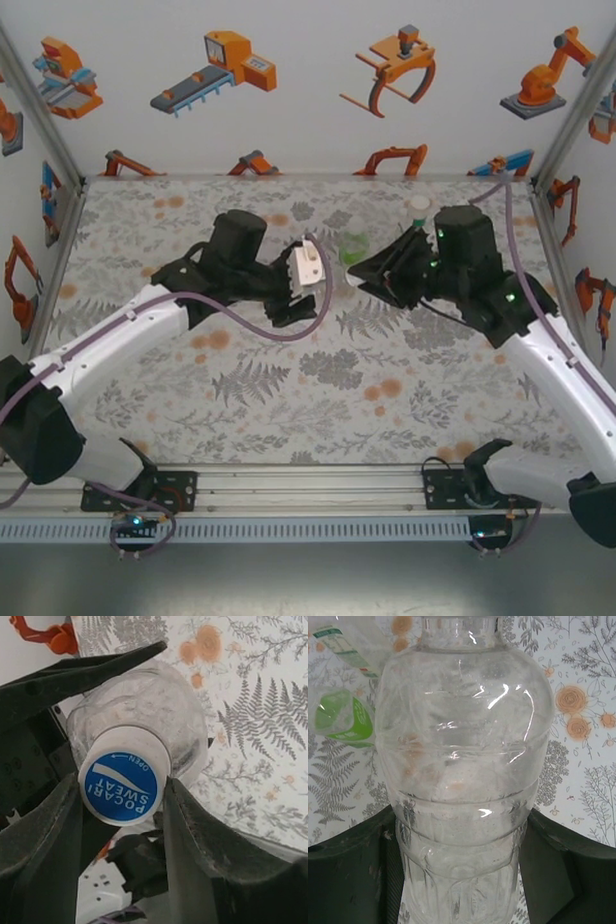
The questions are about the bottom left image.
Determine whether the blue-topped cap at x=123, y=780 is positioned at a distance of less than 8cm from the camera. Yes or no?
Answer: no
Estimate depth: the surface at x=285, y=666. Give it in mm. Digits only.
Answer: 418
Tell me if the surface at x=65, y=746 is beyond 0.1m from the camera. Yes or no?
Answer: yes
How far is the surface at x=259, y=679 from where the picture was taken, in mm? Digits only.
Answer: 450
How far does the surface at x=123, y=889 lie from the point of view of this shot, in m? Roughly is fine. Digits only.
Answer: 0.56
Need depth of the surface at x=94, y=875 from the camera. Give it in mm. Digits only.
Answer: 574
